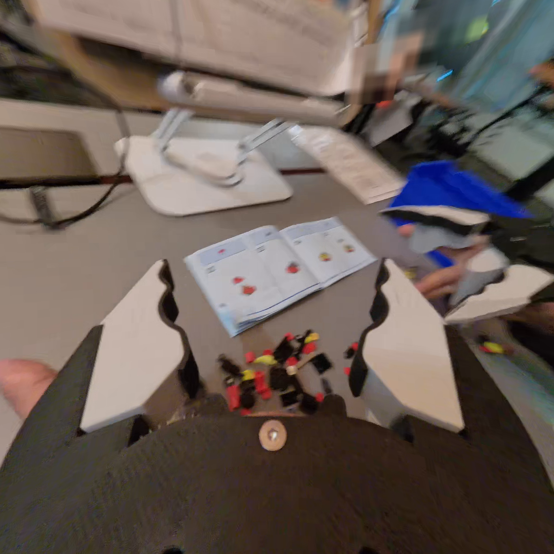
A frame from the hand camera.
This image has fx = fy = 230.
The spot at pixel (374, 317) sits 11.0cm from the camera.
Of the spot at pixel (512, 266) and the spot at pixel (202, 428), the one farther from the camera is the spot at pixel (512, 266).
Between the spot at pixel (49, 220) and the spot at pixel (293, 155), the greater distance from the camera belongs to the spot at pixel (293, 155).
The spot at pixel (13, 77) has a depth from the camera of 138.8cm.
